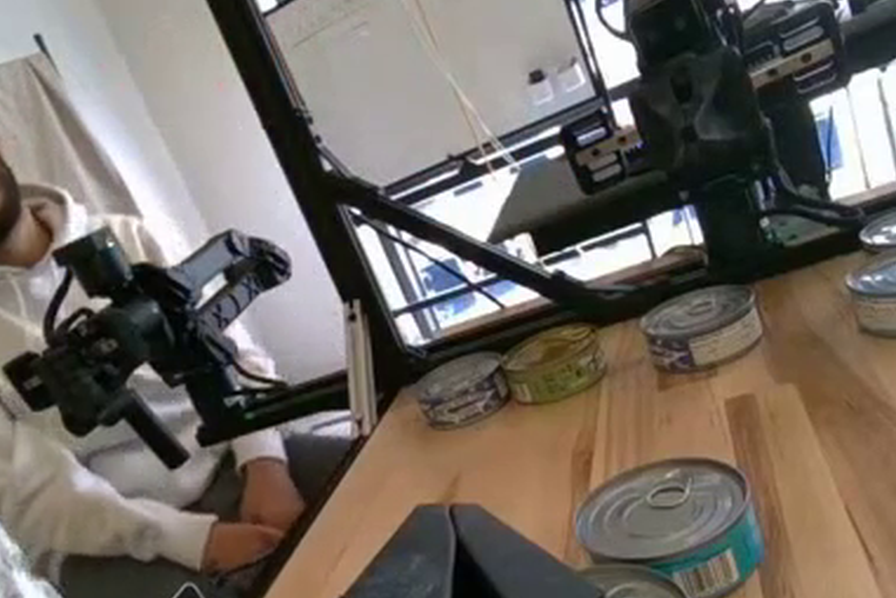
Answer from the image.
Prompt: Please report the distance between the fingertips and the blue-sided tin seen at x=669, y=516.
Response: 11.3 inches

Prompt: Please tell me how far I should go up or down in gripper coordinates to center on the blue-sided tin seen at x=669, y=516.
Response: 4.8 inches down

